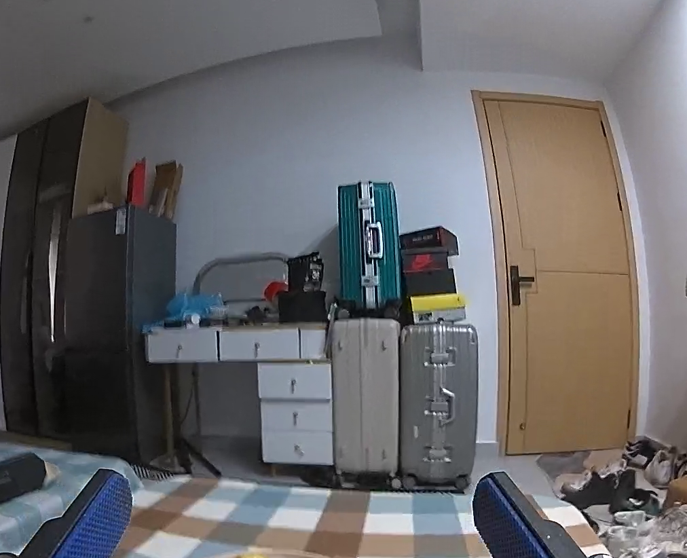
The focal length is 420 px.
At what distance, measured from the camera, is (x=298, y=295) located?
2.422 m

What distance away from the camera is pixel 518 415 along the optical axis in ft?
9.255

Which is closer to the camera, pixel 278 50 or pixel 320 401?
pixel 320 401

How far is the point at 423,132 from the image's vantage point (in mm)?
3075

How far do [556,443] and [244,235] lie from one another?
281.8 centimetres

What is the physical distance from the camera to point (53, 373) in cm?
223.5

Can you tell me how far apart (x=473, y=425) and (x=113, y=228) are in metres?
2.407

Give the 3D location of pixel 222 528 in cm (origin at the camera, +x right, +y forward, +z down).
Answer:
(-16.0, 46.9, 33.1)

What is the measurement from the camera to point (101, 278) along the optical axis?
7.201 feet

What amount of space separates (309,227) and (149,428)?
1.699 m

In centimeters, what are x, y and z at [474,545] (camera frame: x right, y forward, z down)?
(17.2, 41.8, 31.6)

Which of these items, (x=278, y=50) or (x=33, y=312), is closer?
(x=33, y=312)

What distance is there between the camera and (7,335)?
7.625ft

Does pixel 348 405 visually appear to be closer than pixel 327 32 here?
Yes

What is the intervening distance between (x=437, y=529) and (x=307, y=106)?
3.144m

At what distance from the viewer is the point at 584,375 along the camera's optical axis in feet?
9.237

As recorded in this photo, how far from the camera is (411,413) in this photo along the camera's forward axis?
2246 mm

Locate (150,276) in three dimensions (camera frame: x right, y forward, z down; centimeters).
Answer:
(-119.1, 240.4, -4.9)

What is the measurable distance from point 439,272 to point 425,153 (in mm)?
1058

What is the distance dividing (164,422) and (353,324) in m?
1.360

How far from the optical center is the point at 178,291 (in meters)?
2.820
